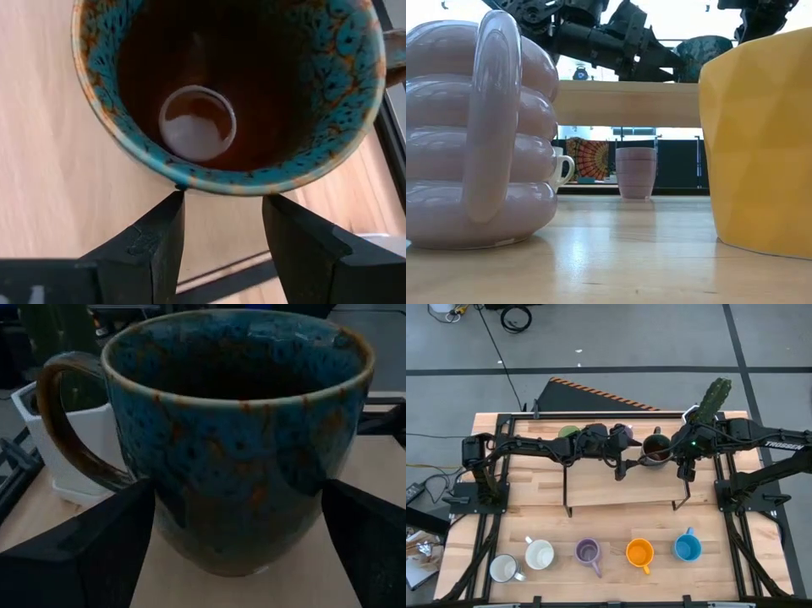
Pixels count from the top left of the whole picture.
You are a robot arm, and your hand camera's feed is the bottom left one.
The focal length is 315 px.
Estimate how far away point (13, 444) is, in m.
0.441
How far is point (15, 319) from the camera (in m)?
2.280
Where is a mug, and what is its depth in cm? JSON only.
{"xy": [238, 438], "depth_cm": 8.4}
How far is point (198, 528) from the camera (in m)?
0.110
